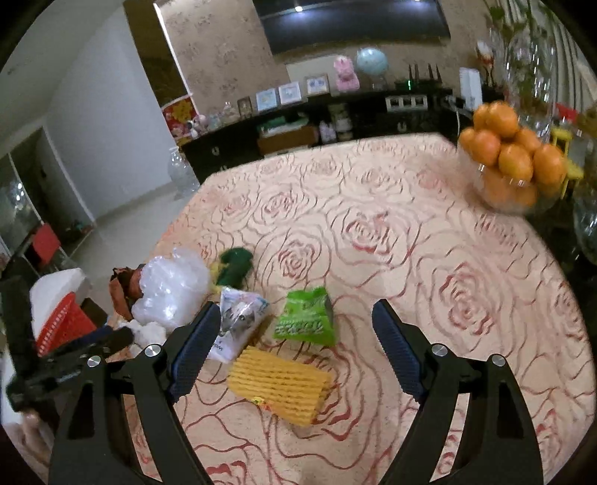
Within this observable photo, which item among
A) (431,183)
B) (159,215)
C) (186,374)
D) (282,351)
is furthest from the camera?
(159,215)

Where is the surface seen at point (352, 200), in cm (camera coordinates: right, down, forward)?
(8.2, -6.8, 33.1)

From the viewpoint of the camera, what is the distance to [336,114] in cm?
122.9

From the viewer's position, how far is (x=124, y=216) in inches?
84.57

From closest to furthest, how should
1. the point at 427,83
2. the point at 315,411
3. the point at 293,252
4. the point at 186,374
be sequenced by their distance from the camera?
the point at 186,374
the point at 315,411
the point at 293,252
the point at 427,83

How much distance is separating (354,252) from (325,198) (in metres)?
0.132

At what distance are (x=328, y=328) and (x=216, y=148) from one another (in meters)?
1.424

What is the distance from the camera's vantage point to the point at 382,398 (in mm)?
135

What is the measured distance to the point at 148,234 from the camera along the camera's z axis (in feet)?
4.871

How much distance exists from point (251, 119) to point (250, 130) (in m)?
0.086

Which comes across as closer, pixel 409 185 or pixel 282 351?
pixel 282 351

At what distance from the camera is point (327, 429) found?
0.419 feet

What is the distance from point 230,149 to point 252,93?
0.540 m

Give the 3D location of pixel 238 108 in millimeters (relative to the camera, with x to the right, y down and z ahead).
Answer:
(-358, -844, 1203)

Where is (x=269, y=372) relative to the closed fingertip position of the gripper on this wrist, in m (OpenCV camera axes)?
(-0.022, 0.062, 0.030)

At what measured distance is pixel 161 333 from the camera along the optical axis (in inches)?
7.47

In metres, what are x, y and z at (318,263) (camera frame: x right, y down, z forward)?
(0.025, 0.021, 0.257)

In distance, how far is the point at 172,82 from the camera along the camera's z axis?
132.4cm

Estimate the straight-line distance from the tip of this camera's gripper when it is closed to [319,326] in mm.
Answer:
53

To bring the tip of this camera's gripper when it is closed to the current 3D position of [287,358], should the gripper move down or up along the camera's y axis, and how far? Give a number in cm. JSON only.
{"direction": "down", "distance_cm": 6.2}

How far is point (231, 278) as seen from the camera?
0.248 metres

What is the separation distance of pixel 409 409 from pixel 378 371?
0.042 metres

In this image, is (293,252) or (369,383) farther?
(293,252)

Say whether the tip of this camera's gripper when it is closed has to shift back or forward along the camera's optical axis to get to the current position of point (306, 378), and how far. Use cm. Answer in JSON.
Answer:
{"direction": "forward", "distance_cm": 1.9}

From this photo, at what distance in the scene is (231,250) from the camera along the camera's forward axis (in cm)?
26.7

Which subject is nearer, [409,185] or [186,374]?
[186,374]

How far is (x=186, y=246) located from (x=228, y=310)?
0.220 m
